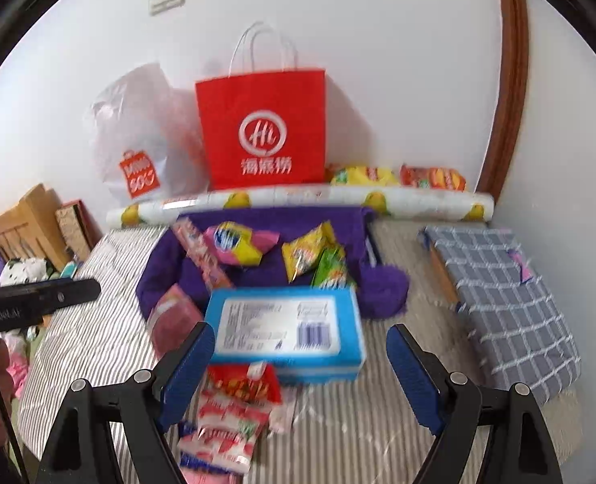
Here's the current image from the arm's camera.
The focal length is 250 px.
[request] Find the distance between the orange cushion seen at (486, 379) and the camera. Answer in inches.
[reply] Not in the image.
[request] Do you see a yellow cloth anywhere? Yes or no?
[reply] No.
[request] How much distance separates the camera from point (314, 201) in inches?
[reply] 17.1 inches.
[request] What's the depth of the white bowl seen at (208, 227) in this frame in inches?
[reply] Not visible.
